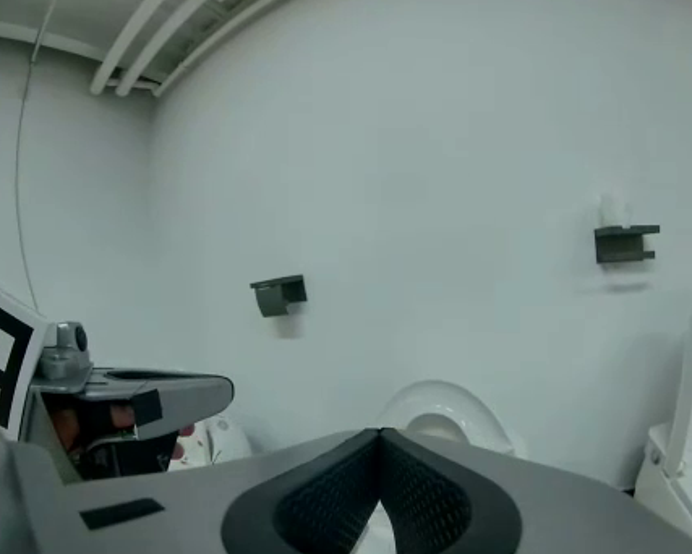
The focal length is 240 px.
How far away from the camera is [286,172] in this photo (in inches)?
35.46

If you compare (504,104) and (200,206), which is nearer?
(504,104)

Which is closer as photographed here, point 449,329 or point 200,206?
point 449,329

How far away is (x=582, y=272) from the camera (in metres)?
0.499

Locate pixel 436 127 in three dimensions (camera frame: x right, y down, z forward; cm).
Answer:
(25.4, -45.6, 65.7)

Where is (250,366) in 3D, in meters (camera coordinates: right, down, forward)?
(-0.450, 0.402, 1.074)

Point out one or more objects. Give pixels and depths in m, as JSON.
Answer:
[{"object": "seat", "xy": [439, 418], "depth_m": 0.419}]

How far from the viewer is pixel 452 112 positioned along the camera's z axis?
0.632 meters

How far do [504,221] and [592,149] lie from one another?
350mm

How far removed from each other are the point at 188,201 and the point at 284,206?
2.178 ft

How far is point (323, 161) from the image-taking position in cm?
82.9

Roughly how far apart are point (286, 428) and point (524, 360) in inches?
40.76

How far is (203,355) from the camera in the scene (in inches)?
48.98

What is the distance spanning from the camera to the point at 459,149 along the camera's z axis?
24.98 inches

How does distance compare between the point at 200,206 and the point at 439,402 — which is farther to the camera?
the point at 200,206

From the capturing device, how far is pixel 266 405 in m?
1.056

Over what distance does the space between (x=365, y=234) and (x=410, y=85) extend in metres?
0.509

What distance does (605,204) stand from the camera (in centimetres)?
42.9
